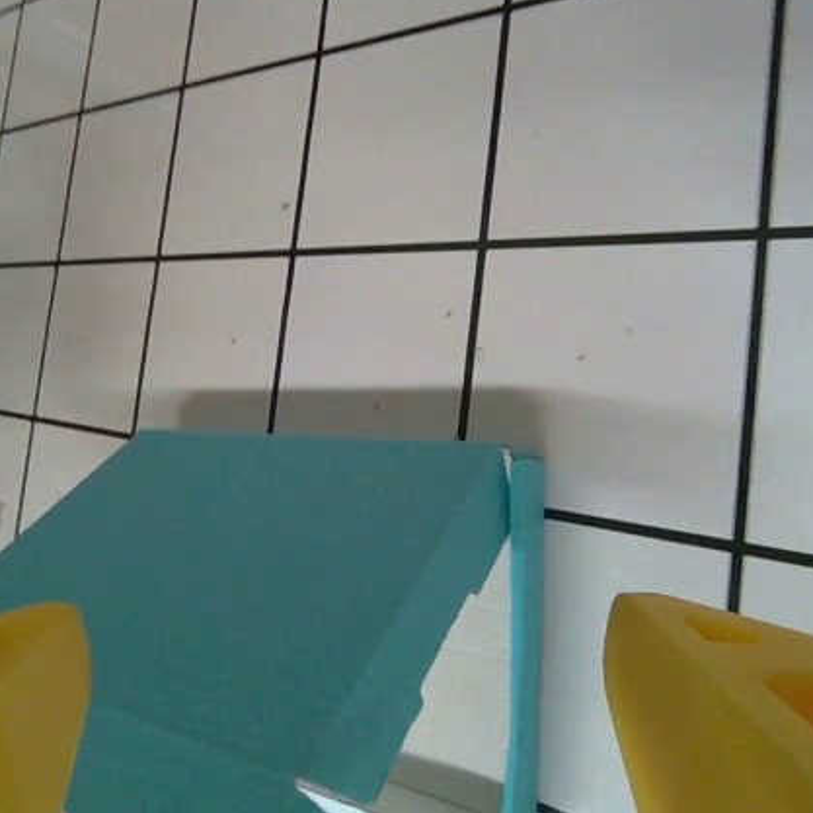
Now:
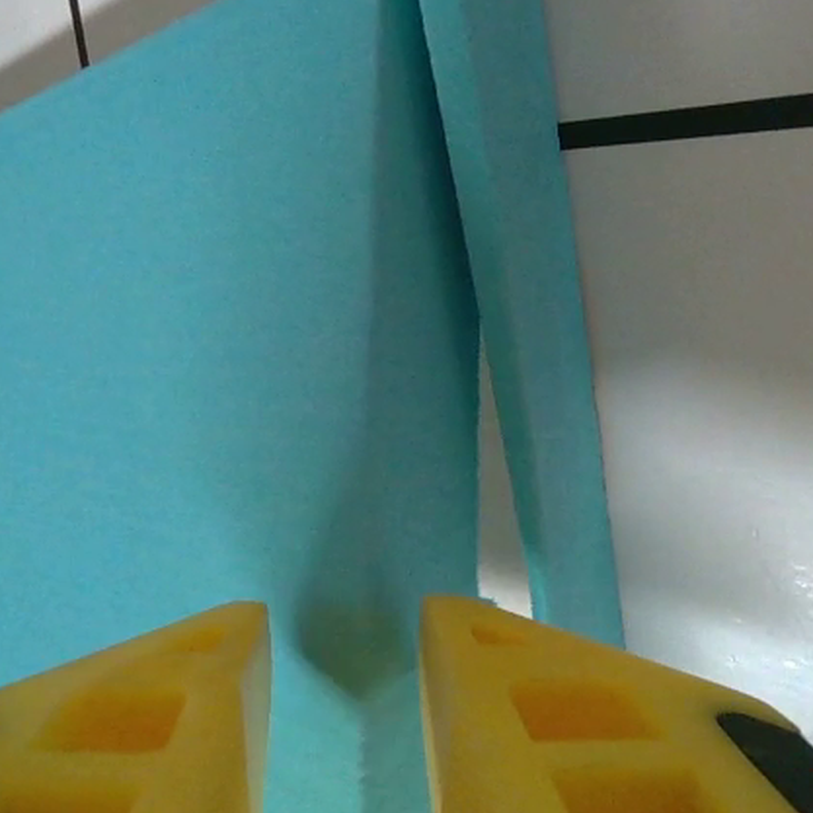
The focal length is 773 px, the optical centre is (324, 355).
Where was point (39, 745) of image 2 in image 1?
on the gripper
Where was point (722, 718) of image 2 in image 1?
on the gripper
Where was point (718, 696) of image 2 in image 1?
on the gripper
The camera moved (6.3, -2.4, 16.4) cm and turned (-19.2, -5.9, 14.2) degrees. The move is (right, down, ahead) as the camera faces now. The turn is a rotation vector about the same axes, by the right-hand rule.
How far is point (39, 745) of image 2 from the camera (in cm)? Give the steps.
Match in image 1: it moves with the camera, so can't triangulate
Depth by eye ~ 6.2 cm
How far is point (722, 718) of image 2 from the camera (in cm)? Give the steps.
Match in image 1: it moves with the camera, so can't triangulate
Depth by eye ~ 6.2 cm
